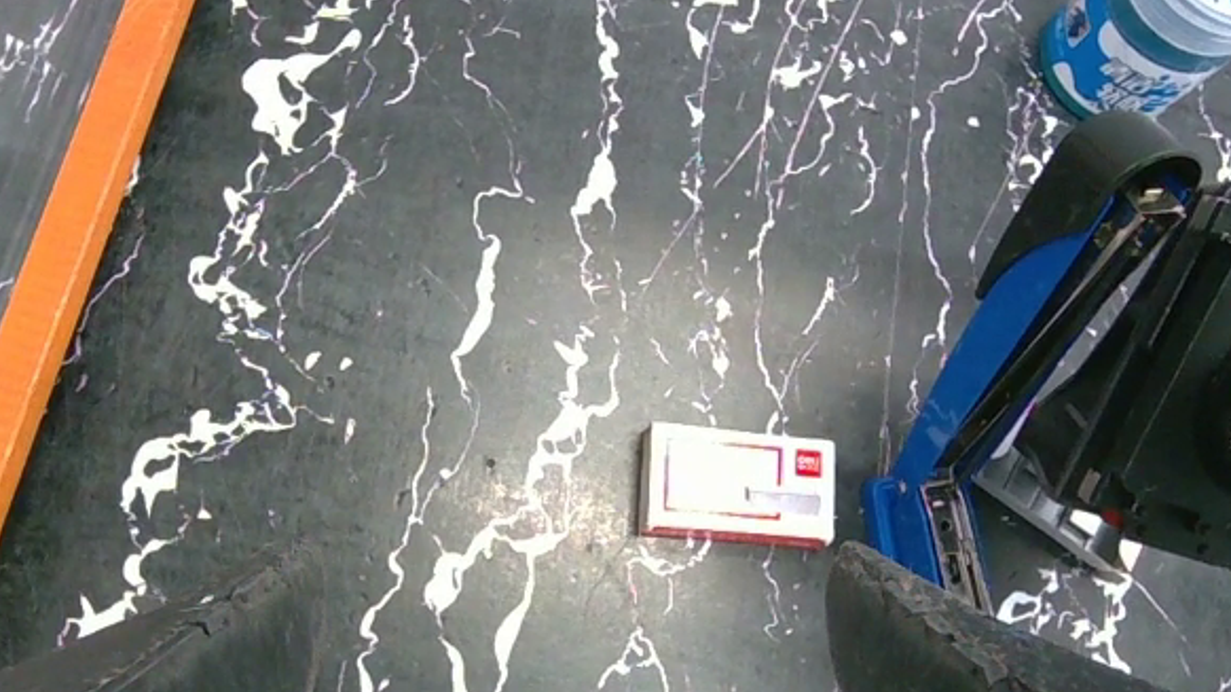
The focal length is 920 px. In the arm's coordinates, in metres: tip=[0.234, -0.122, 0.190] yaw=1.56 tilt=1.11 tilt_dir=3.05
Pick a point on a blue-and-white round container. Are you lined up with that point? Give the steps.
Blue-and-white round container: pixel (1172, 9)
Going straight down, the gripper lands at: (496, 616)
Offset right in the picture ≈ 0.243 m
Offset up in the picture ≈ 0.222 m
Picture right, in the arm's axes = (cos(yaw), sin(yaw)) = (cos(1.56), sin(1.56)) = (0.011, 1.000)
Picture up, in the arm's axes = (-sin(yaw), cos(yaw)) = (-1.000, 0.011)
Move = offset right · picture right + offset up · picture up = 0.243 · (0.011, 1.000) + 0.222 · (-1.000, 0.011) = (-0.219, 0.245) m
New position = tip + move = (0.234, -0.122) + (-0.219, 0.245) = (0.015, 0.123) m
Length of the move = √((-0.219)² + 0.245²) = 0.329 m
Lined up (within 0.02 m)? 0.329 ≥ 0.02, so no
